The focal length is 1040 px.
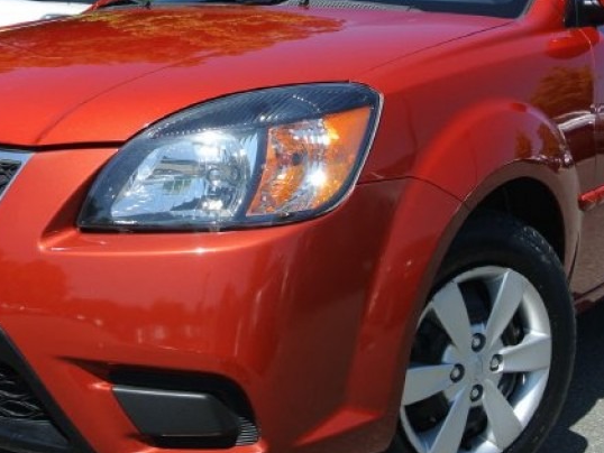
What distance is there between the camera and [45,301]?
6.30 ft

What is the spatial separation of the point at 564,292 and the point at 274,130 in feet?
3.20

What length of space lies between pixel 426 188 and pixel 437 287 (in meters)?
0.24

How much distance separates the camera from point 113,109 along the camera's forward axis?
202cm

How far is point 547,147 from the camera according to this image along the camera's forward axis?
257cm

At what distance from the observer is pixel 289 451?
200 cm

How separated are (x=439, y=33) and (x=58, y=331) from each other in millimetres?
1175

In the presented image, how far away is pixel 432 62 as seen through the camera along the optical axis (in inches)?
91.0

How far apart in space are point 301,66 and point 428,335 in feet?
2.15

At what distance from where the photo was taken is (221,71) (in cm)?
214

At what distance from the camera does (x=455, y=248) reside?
228cm

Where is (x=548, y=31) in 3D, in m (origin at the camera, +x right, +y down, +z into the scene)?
(0.64, -0.51, 2.75)

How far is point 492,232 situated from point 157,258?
0.85 meters

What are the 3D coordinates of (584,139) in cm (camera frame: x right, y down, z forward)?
(75, -23, 280)

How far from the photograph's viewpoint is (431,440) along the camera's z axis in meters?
2.38

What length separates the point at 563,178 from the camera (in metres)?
2.65

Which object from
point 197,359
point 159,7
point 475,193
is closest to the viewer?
point 197,359

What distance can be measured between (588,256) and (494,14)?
74 centimetres

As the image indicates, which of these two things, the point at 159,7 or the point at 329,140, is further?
the point at 159,7

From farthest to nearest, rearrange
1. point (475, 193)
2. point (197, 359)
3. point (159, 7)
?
point (159, 7) → point (475, 193) → point (197, 359)

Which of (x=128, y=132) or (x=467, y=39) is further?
(x=467, y=39)

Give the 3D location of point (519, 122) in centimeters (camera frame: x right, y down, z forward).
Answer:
(51, -24, 248)
